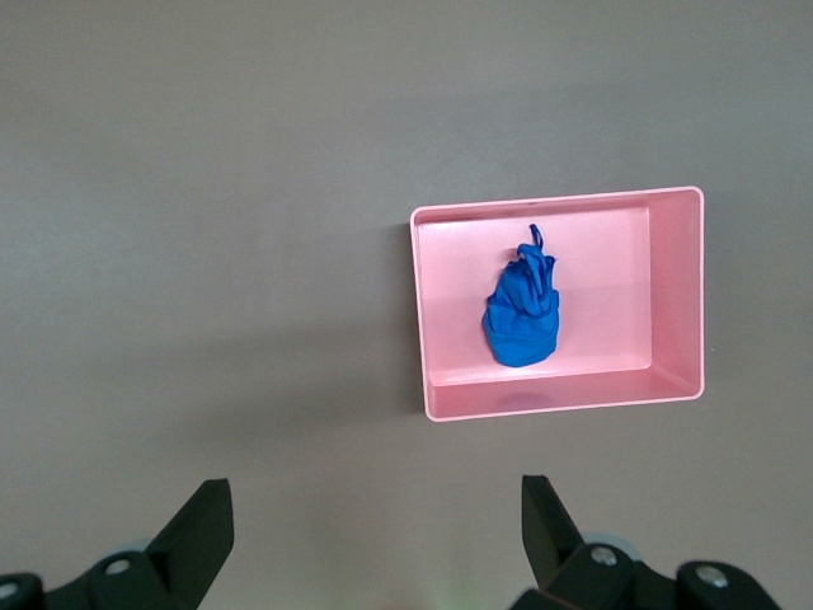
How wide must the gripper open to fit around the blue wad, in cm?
8.3 cm
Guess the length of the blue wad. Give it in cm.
15.6 cm
